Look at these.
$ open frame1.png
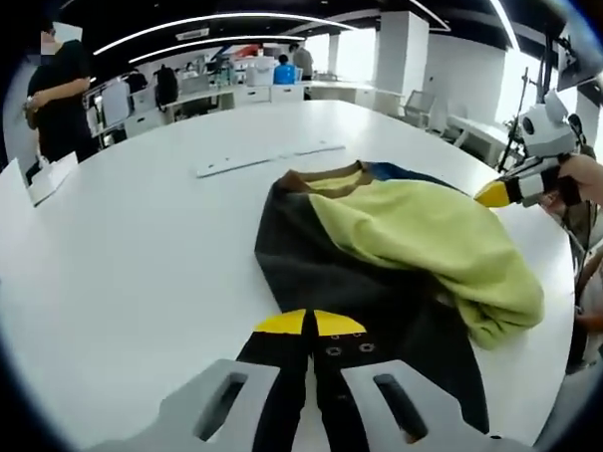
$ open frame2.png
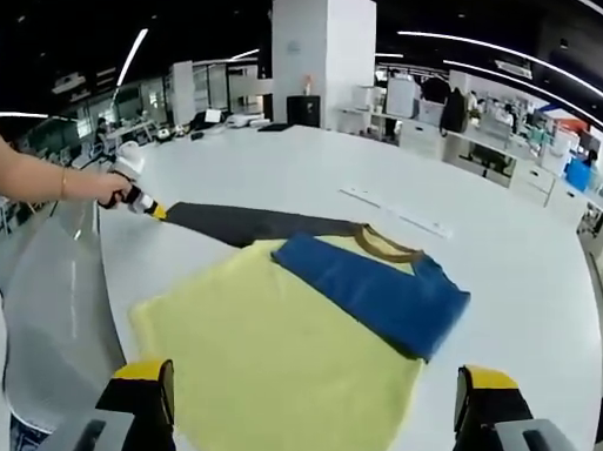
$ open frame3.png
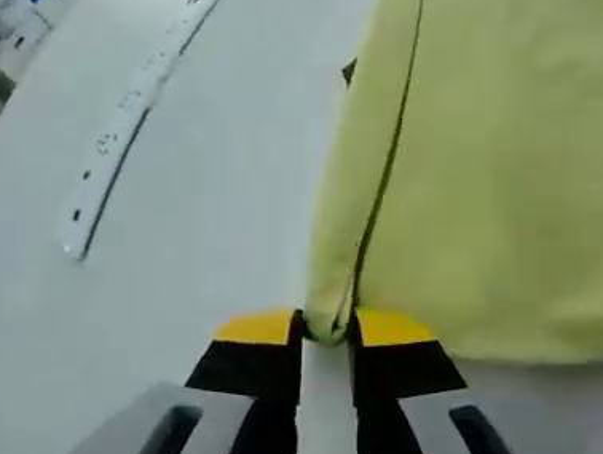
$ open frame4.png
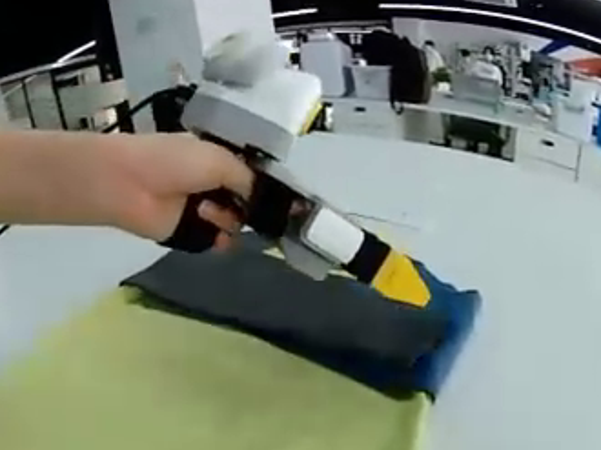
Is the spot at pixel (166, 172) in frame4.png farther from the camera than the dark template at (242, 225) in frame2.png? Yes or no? no
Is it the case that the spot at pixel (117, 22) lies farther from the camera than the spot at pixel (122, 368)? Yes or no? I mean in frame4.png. yes
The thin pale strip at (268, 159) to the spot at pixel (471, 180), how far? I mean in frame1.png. approximately 0.432m
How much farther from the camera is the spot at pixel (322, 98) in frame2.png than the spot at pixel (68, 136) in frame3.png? 2.386m
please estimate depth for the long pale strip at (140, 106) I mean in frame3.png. approximately 0.236m
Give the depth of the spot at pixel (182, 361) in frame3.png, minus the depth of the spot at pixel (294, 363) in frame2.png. -0.091m
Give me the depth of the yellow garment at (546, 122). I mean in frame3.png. approximately 0.118m
